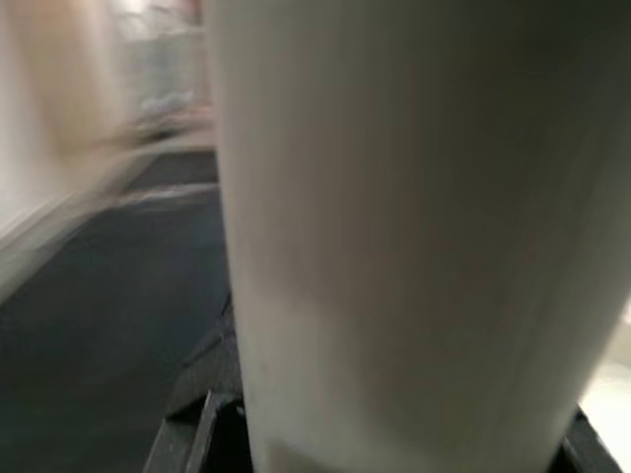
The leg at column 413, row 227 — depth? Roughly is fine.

About 4cm.

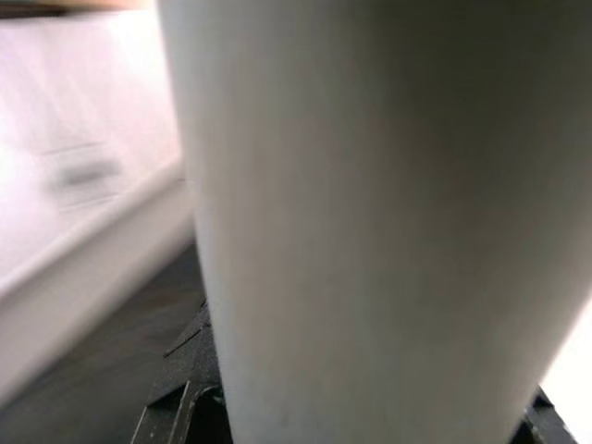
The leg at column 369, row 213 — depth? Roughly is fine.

About 4cm.

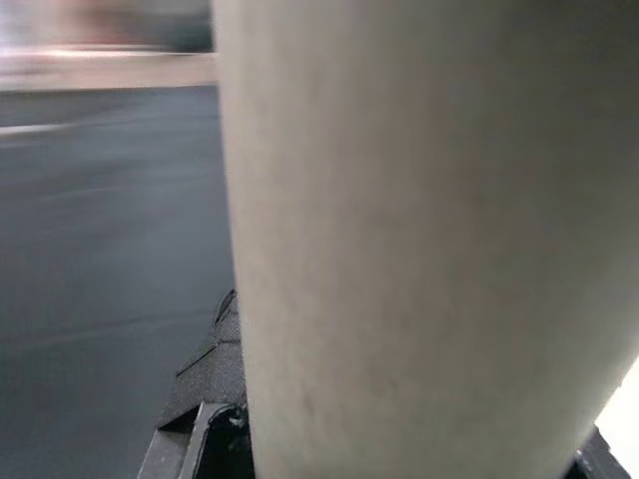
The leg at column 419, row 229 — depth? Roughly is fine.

About 4cm.

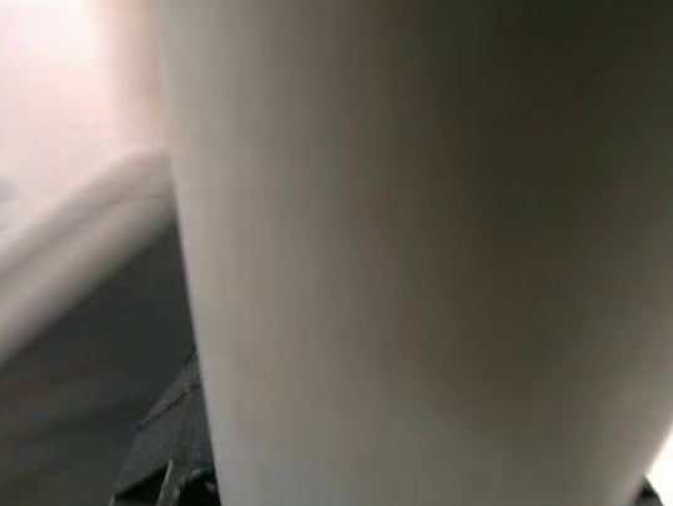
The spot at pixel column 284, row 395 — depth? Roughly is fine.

About 5cm.

